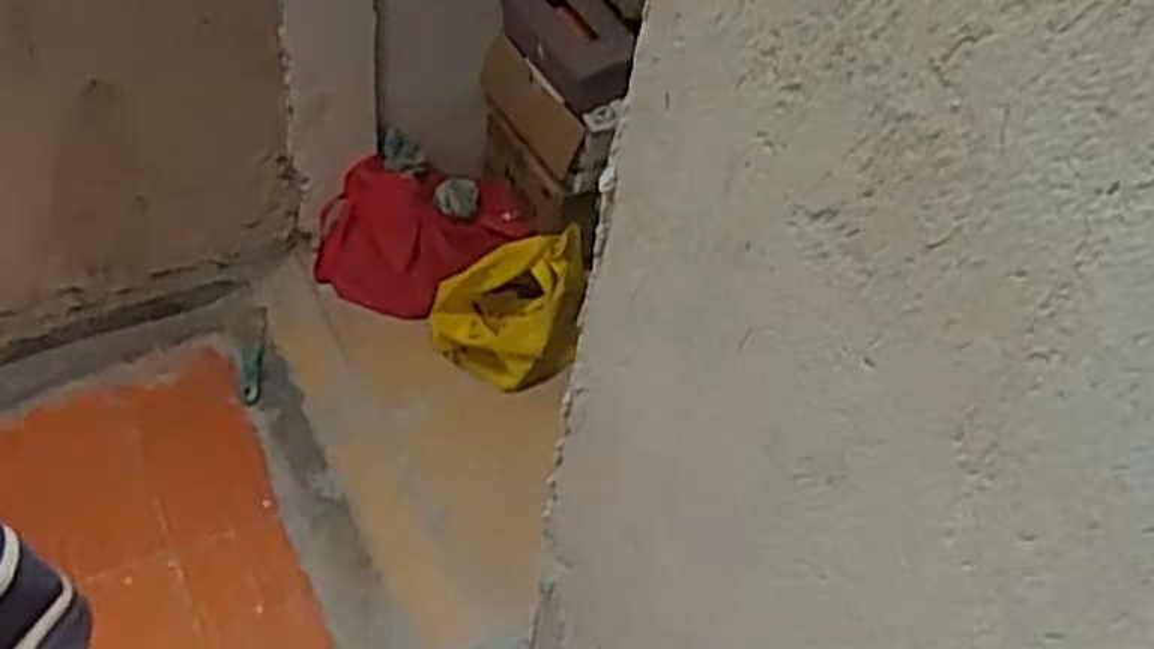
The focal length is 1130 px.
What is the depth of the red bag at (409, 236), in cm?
187.8
